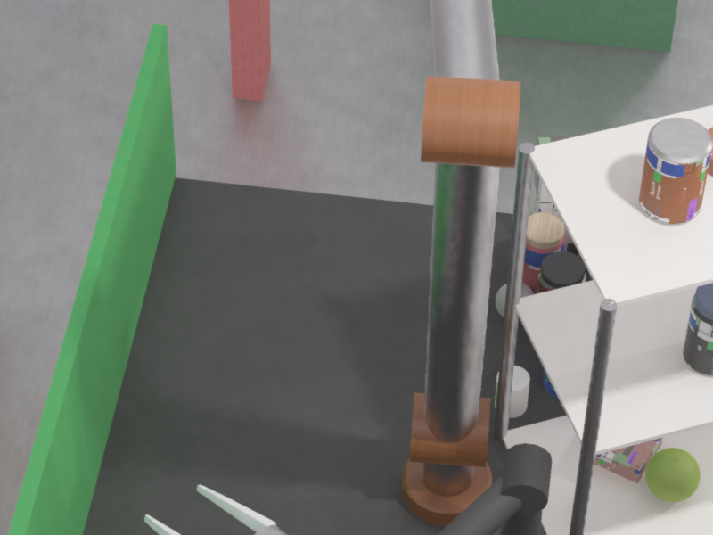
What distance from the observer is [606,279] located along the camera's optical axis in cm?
272.5

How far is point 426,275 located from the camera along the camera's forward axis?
11.414 feet

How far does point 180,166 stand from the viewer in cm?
483.1

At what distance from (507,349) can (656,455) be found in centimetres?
25.3

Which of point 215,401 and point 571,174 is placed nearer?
point 571,174

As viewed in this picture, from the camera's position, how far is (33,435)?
437.2 centimetres

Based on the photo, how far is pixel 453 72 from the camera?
256.0cm

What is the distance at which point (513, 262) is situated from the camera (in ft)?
9.857

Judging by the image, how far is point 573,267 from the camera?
10.830ft

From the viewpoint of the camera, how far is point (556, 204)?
2.801 m

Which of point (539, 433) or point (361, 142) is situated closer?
point (539, 433)

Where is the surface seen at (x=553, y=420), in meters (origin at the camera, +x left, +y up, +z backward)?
(-0.273, -0.212, -3.296)

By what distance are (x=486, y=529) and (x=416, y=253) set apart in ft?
2.584

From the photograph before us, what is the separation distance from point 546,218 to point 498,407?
30.9 centimetres

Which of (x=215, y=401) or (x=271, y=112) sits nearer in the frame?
(x=215, y=401)

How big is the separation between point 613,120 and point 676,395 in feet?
6.627

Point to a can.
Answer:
(675, 170)

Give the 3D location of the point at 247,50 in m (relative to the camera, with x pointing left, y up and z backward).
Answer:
(0.222, 0.442, -4.850)
